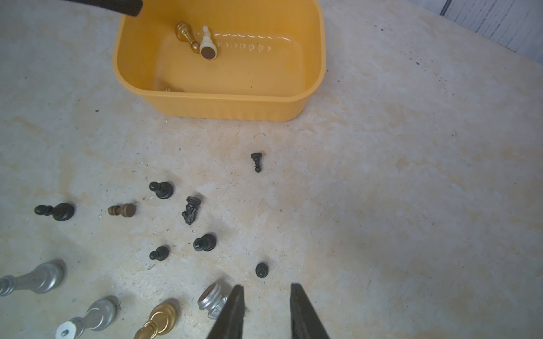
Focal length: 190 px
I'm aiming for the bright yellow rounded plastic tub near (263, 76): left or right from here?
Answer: With the gripper as reference, the bright yellow rounded plastic tub near (263, 76) sits to the left.
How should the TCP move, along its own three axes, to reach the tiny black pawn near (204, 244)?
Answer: In the gripper's own frame, the offset from the fingertips to the tiny black pawn near (204, 244) is 7.0 cm left, 6.5 cm down and 9.1 cm forward.
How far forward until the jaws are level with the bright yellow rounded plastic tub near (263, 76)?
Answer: For the fingertips to be even with the bright yellow rounded plastic tub near (263, 76), the arm must advance 25.7 cm.
